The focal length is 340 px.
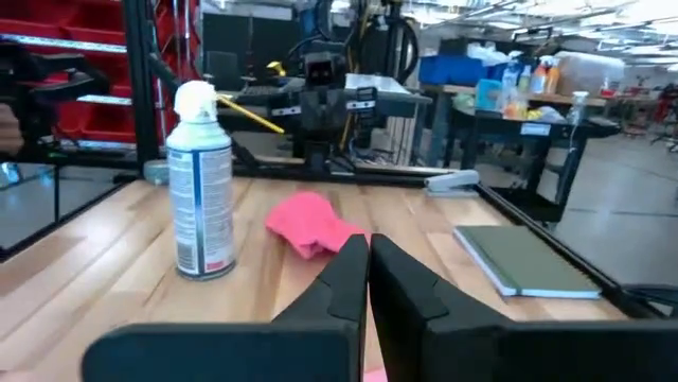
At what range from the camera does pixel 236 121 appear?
1.00 meters

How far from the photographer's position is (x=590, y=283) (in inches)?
17.15

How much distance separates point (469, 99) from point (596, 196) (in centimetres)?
201.2

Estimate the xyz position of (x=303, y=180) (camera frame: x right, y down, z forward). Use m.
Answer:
(-0.073, -0.021, 0.752)

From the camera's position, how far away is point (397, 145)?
366.7 centimetres

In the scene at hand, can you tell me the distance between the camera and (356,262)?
3.19 inches

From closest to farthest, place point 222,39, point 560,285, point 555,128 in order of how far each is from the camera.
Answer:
point 560,285, point 555,128, point 222,39

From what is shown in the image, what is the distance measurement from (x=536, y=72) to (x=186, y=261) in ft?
9.18

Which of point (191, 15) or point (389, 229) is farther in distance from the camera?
point (191, 15)

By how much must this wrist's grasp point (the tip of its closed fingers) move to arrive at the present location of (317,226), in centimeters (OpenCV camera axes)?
(-3.7, 3.0, 35.3)

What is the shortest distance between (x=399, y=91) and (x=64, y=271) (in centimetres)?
95.4

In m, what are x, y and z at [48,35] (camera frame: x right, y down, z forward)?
(-1.761, -0.943, 2.072)

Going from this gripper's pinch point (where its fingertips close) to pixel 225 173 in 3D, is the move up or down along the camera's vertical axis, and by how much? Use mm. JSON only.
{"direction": "up", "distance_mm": 37}

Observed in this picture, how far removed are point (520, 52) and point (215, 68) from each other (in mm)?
2998

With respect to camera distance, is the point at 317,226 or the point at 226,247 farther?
the point at 317,226

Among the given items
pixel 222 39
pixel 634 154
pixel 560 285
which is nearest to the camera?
pixel 560 285

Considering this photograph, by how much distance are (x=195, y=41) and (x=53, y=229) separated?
314.6 centimetres

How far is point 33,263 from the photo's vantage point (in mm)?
392

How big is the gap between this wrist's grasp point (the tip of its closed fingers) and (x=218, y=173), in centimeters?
29.2

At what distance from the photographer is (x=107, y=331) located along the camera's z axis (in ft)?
1.03

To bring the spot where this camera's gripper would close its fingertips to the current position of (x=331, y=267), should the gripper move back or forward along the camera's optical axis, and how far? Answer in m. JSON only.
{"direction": "back", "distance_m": 0.032}

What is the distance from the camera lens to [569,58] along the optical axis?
8.033 feet

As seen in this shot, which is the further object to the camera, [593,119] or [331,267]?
[593,119]

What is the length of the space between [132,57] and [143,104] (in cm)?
8.7

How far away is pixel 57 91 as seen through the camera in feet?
2.15

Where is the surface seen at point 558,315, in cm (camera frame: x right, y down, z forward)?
(25.4, 14.3, 38.9)

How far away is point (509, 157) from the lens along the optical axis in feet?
9.90
